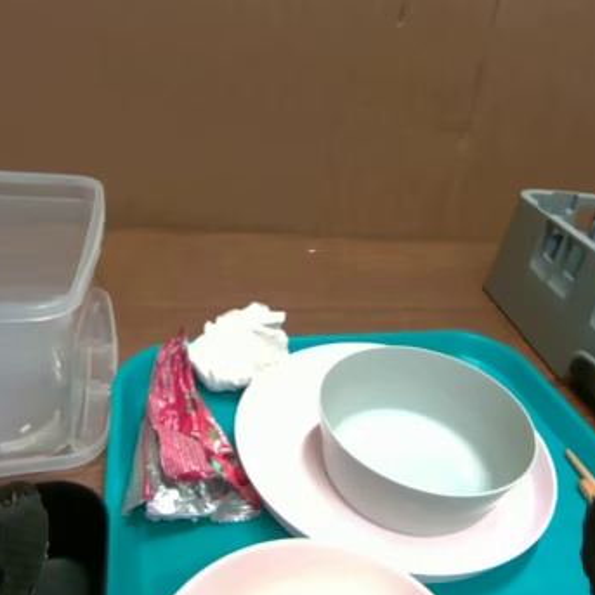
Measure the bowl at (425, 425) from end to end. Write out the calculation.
Physical size ≈ 11.4 cm
Opposite edges: (321, 441), (535, 441)
Size in the image = 535 - 321 = 214 px
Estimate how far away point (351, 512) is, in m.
0.294
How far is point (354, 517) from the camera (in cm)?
29.1
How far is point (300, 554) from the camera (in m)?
0.229
